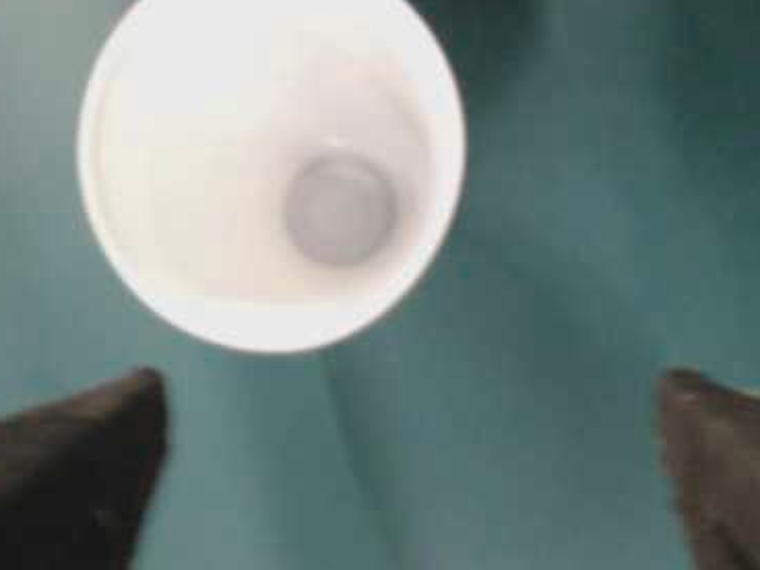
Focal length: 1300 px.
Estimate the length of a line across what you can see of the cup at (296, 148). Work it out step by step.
Real size: about 8.0 cm
Opposite edges: (77, 148), (465, 148)
Size in pixels = 465 - 77 = 388 px
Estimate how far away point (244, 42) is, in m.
0.287
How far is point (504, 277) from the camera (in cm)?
32.8
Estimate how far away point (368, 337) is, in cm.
33.1
